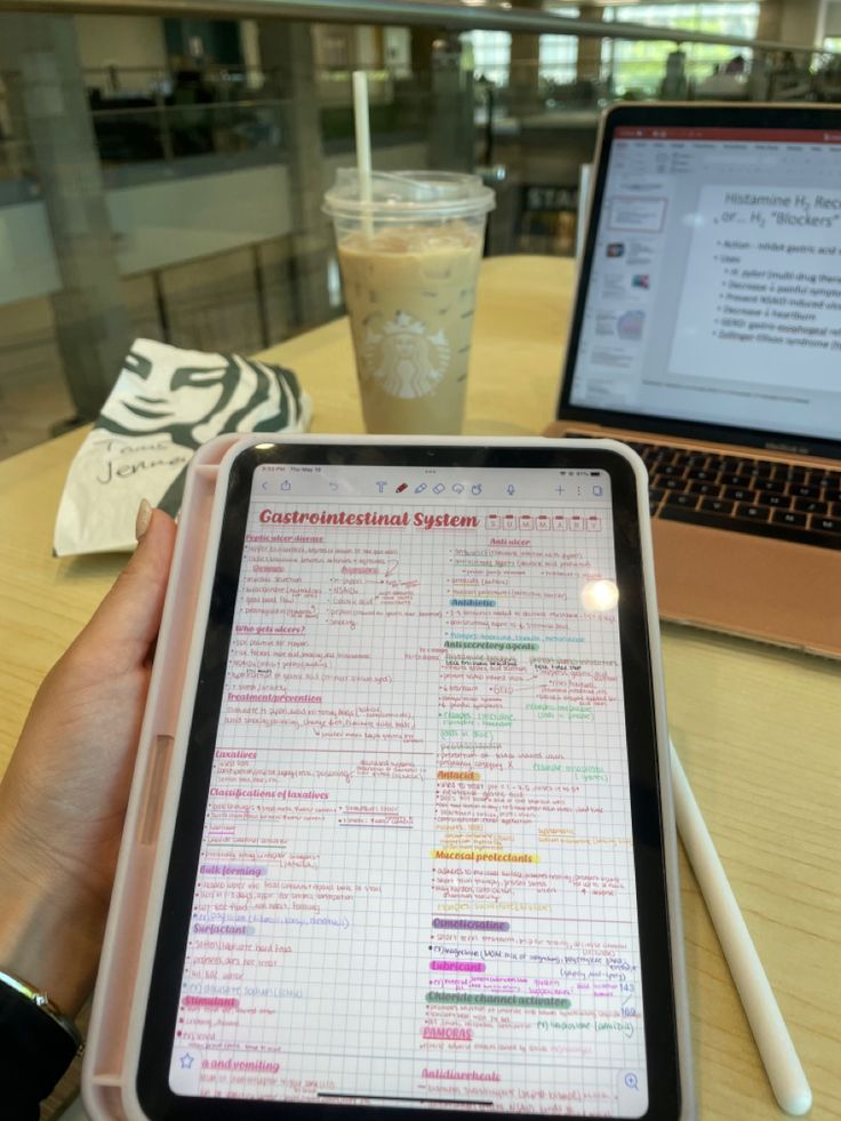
how far apart the white apple pencil @ column 741, row 952 and the tablet @ column 421, row 795
Answer:
110 mm.
how far apart the pink tablet case @ column 162, row 800 and the clear plastic cup @ column 411, row 291
Answer:
321 mm.
What's the tablet @ column 421, row 795's width?
Answer:
153 mm.
